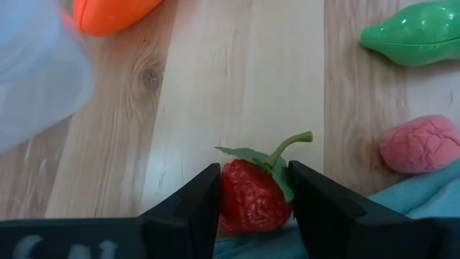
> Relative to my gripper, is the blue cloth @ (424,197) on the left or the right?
right
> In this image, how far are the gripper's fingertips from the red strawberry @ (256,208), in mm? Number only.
24
